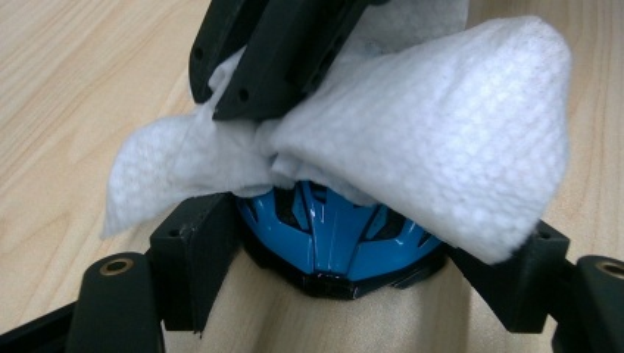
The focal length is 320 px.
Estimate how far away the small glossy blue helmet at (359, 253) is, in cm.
9.0
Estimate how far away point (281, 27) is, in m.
0.07
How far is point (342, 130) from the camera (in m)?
0.07
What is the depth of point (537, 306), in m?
0.06
